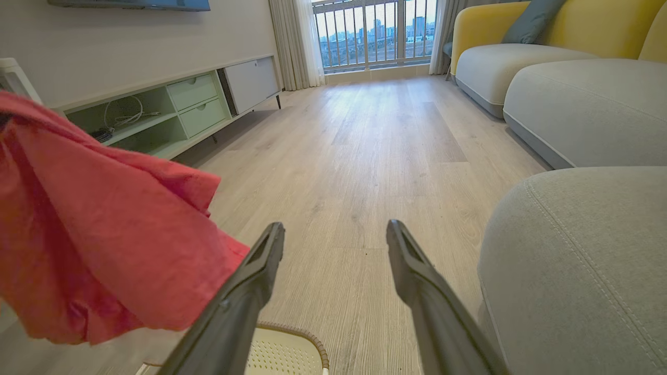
Tell me the distance between the camera and point <404, 46>.
a: 3.62m
b: 1.83m
a
Tell me the distance between the camera and point <103, 46>.
a: 1.31m
b: 2.85m
a
Tell me the distance between the camera and point <433, 58>.
a: 13.82m
b: 3.36m
c: 6.82m
b
